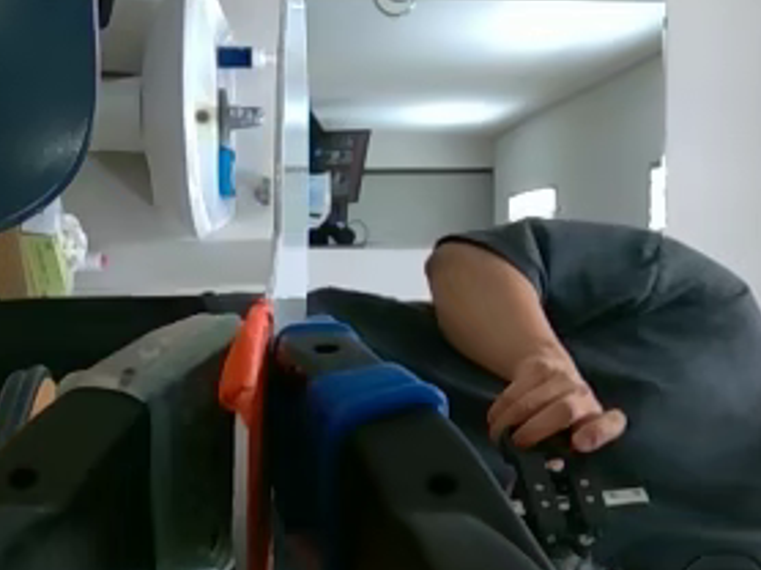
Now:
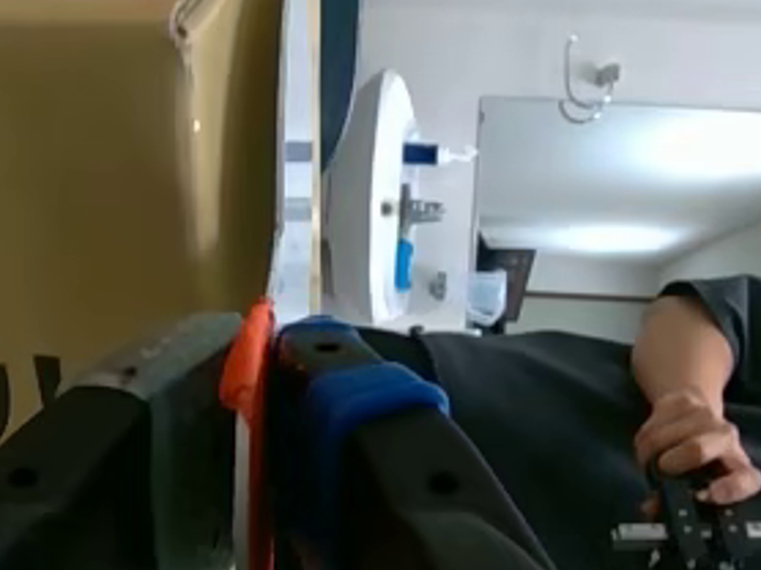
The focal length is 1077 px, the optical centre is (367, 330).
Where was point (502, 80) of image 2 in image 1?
out of view
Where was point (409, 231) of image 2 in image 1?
[229, 138]
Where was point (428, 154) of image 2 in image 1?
[242, 57]
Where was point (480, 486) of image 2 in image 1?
on the gripper
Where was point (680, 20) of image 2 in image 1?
out of view
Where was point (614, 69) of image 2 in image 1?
out of view
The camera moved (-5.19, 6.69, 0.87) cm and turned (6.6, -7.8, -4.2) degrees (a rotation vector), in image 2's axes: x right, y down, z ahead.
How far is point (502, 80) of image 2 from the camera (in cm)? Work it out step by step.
In image 1: out of view, so can't triangulate
Depth by eye ≈ 258.0 cm
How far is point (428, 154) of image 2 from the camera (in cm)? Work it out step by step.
In image 1: (242, 57)
Lens distortion: small
Without the rotation = (242, 57) rotated by (-6.6, 7.8, 4.2) degrees = (406, 184)
Parallax in y = 184 - 154 = 30 px
Pixels from centre = 184 - 330 = -146 px
Depth = (focal length · move down - pixels from centre · move ahead) / parallax = (1077 · 6.69 - (-146) · 0.87) / 30 = (7205.13 - (-127.02)) / 30 = 7332.15 / 30 = 244.4 cm
